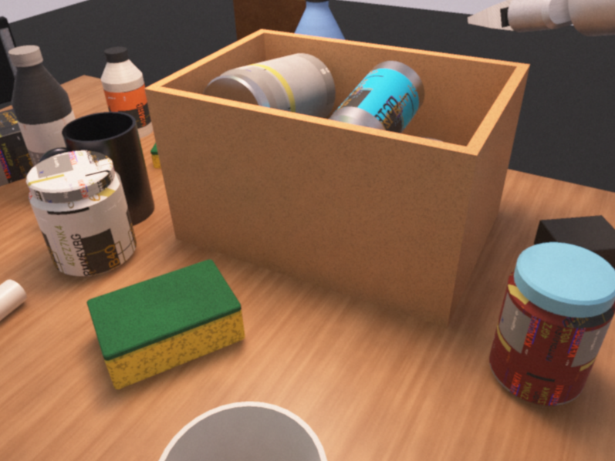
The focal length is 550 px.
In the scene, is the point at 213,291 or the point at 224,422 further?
the point at 213,291

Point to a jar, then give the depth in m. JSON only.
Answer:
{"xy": [552, 322], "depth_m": 0.363}

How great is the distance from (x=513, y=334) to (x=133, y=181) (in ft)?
1.353

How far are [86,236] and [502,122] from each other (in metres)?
0.386

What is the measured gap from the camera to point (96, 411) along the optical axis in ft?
1.378

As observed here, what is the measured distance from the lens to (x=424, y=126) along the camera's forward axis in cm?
59.7

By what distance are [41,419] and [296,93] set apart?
0.358m

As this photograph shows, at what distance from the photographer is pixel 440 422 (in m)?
0.405

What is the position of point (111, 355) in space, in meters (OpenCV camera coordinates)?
(-0.147, 0.094, 0.413)

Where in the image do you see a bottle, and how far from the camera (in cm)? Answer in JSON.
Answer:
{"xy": [126, 89], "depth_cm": 75.5}

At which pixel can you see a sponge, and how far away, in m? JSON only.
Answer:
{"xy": [165, 321], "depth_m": 0.439}

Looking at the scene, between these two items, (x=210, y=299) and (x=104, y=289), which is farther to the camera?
(x=104, y=289)

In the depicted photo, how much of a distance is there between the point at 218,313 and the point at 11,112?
487mm

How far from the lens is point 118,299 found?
462 mm

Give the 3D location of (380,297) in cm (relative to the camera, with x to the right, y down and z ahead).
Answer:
(6.6, 6.1, 49.8)

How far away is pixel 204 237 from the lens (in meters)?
0.573

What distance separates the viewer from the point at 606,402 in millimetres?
415

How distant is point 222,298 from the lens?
459 mm

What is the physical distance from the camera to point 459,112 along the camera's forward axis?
57.0 centimetres
